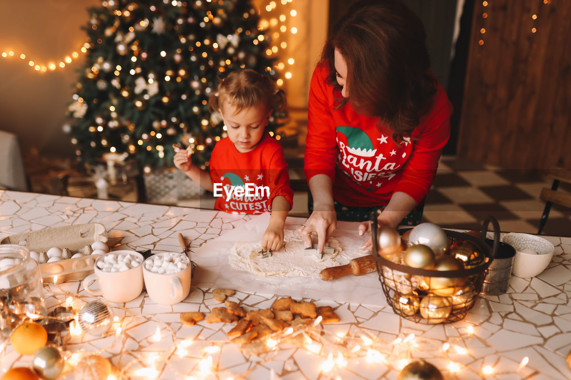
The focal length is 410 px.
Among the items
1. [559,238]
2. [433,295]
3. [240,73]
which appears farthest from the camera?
[240,73]

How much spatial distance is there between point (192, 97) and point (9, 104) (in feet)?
6.38

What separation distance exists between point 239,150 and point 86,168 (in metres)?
2.37

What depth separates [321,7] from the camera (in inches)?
173

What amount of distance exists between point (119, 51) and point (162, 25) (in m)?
0.36

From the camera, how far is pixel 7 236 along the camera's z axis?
112cm

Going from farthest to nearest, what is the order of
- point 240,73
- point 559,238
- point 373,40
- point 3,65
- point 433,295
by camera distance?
point 3,65 > point 240,73 > point 559,238 > point 373,40 > point 433,295

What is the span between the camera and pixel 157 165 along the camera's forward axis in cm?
305

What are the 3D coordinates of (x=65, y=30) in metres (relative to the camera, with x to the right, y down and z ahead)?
(-1.99, -1.45, 3.76)

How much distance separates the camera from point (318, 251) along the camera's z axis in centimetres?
110

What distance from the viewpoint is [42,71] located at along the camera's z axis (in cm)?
377

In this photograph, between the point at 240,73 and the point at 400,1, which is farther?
the point at 240,73

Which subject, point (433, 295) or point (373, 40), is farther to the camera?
point (373, 40)

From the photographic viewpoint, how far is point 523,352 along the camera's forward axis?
80 cm

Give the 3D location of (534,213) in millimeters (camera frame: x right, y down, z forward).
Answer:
(2006, 187, 3338)

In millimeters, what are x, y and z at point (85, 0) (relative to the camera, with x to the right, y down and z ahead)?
(-1833, -1741, 3797)

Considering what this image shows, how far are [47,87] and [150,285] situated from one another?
3.68 meters

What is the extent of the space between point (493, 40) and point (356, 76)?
3.62 m

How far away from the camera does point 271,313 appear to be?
877mm

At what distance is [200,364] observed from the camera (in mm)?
762

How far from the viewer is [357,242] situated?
46.4 inches

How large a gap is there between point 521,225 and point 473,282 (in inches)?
103

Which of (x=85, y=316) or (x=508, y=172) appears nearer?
(x=85, y=316)
